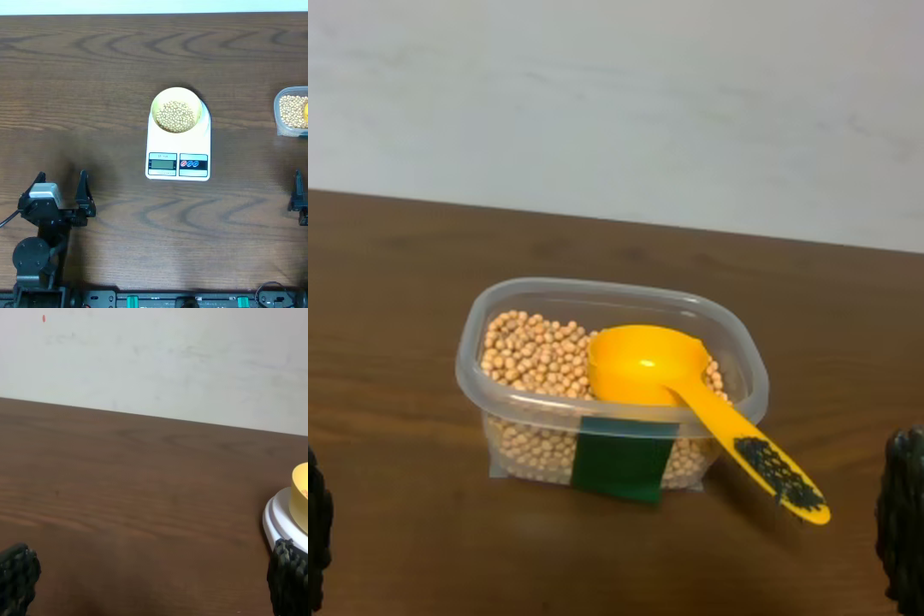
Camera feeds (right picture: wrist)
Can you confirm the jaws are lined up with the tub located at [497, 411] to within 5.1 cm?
No.
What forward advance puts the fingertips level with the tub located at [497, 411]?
About 13.7 cm, forward only.
